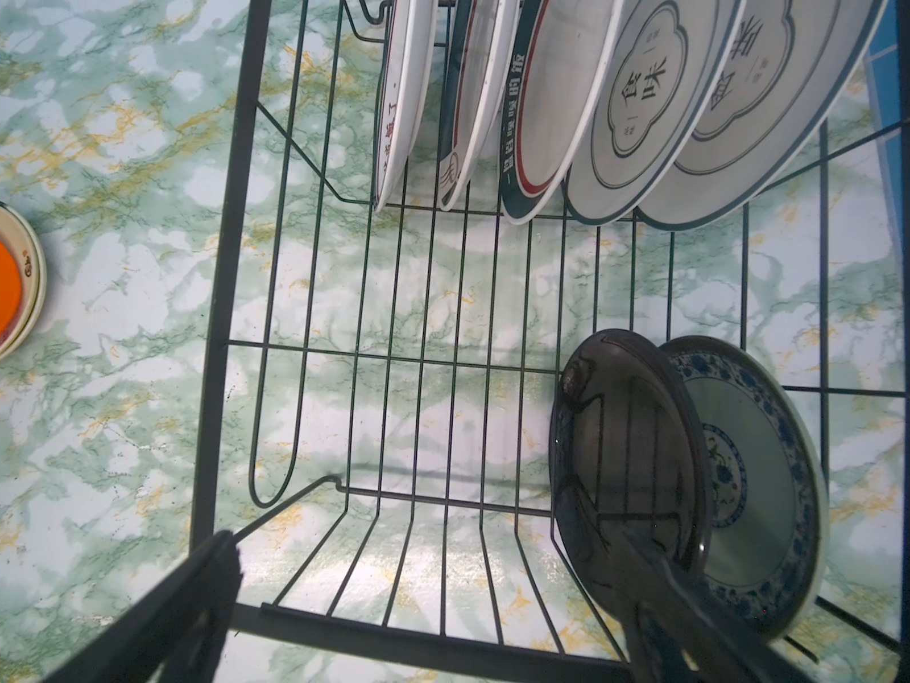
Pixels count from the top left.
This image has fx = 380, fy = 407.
Say how far the tool tip is from the blue-patterned plate at (x=755, y=473). No need to be exact. Answer: Roughly 8 inches.
